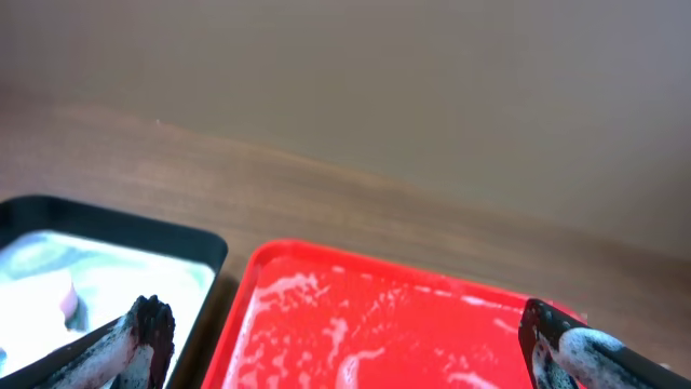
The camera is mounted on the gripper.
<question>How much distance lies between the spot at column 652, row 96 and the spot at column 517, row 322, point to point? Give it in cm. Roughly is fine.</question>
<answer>The distance is about 48 centimeters.</answer>
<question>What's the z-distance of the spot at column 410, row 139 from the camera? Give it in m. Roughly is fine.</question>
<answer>0.61 meters or so.</answer>
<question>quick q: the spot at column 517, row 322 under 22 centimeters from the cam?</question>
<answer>Nope</answer>
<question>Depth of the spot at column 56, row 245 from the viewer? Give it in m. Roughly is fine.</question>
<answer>0.31 meters, roughly.</answer>
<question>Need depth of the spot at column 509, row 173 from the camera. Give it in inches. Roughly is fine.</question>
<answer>That's 25 inches.</answer>
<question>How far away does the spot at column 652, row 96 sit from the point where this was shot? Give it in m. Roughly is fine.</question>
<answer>Roughly 0.58 meters from the viewpoint.</answer>
